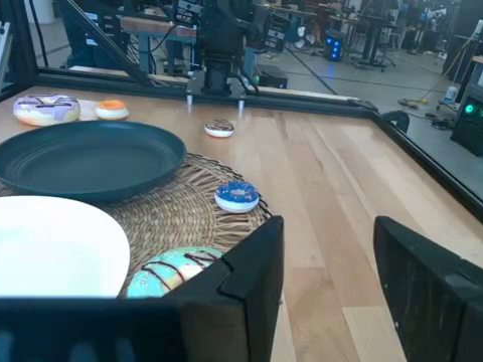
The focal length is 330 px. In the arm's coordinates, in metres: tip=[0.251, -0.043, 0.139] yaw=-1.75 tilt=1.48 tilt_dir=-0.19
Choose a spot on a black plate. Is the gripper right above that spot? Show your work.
Black plate: pixel (95, 161)
Spot straight below the gripper: below the picture
Gap right in the picture ≈ -0.229 m
Gap up in the picture ≈ 0.273 m
Picture right, in the arm's axes = (cos(yaw), sin(yaw)) = (cos(-1.75), sin(-1.75)) = (-0.178, -0.984)
Picture up, in the arm's axes = (-sin(yaw), cos(yaw)) = (0.984, -0.178)
Move = gap right × picture right + gap up × picture up = -0.229 × (-0.178, -0.984) + 0.273 × (0.984, -0.178) = (0.309, 0.177) m
New position = tip + move = (0.251, -0.043) + (0.309, 0.177) = (0.560, 0.134) m
Length of the move = √(0.309² + 0.177²) = 0.356 m
Lined up (within 0.02 m)? 0.356 ≥ 0.02, so no
